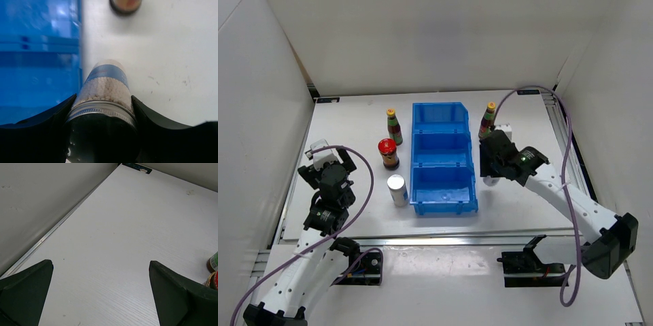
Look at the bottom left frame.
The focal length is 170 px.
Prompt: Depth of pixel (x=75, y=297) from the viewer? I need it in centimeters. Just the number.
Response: 37.0

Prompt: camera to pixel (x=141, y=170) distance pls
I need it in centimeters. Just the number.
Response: 62.7

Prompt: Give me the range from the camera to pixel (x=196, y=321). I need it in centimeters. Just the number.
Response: 7.0

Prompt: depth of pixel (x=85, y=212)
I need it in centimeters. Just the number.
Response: 50.5

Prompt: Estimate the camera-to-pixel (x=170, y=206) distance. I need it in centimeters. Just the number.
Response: 53.1

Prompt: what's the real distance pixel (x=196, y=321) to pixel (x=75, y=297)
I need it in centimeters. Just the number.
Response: 32.9

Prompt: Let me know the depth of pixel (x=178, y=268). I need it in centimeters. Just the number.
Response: 41.9

